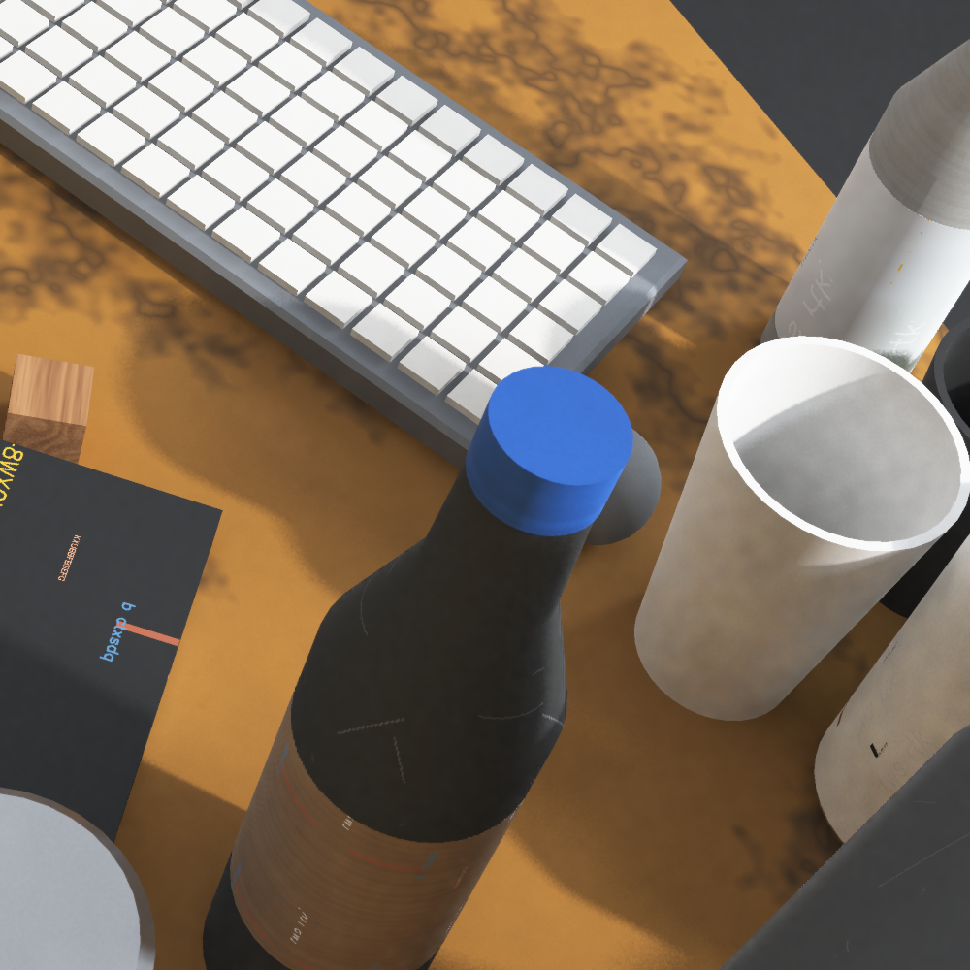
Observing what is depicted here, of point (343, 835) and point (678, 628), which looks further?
point (678, 628)

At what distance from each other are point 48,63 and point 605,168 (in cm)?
20.5

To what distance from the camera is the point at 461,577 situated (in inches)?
19.24

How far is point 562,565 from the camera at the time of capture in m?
0.485

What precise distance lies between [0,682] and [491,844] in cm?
16.3

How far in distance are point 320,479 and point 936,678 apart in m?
0.205

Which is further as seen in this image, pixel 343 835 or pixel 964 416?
pixel 964 416

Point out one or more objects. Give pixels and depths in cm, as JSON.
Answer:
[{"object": "block", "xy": [48, 406], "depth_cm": 70.1}]

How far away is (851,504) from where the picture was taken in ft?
2.349

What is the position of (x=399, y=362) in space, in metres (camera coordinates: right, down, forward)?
(-0.028, -0.039, 0.762)

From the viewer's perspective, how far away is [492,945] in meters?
0.659

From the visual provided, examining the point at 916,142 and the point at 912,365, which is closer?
the point at 916,142

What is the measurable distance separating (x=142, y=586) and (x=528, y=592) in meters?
0.217

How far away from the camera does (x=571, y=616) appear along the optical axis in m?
0.736

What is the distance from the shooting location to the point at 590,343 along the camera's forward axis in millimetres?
790

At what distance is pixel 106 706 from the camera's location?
2.131ft

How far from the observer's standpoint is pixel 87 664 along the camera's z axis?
656 millimetres

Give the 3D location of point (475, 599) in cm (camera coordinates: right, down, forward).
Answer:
(-0.2, 2.4, 49.0)
